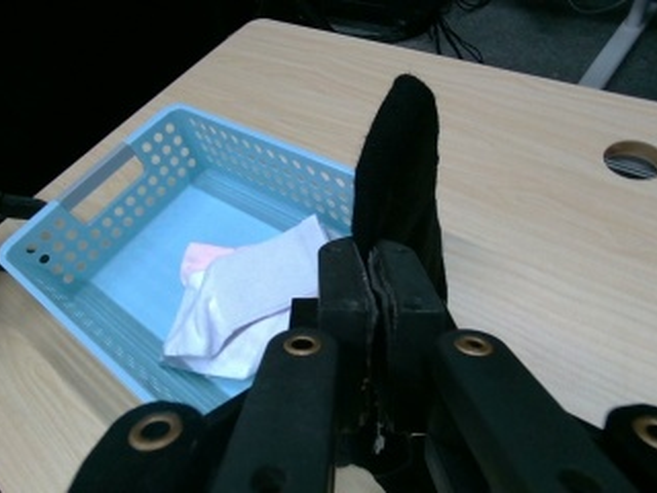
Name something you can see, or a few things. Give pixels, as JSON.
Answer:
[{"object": "soft black sock", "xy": [399, 155]}]

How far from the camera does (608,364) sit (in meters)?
0.305

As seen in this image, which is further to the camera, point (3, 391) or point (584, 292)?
point (3, 391)

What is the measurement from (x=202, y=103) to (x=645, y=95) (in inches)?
51.26

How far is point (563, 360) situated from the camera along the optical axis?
1.022 feet

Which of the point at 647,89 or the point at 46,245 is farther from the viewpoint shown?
the point at 647,89

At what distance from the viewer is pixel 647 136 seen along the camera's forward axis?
1.339ft

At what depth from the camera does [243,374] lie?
329 mm

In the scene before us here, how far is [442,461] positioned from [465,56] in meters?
1.666

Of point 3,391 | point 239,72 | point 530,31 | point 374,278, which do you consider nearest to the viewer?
point 374,278

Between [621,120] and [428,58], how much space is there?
8.67 inches

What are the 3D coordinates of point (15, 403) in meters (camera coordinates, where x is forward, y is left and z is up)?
(0.367, 0.262, -0.131)

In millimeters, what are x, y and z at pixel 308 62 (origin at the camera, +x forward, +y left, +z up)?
(575, 25, 238)

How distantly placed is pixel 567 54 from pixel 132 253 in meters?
1.519

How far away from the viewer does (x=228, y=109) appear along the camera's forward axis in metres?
0.550

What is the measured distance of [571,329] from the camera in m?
0.323

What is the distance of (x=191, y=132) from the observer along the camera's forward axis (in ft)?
1.461

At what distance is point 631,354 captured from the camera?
306 millimetres
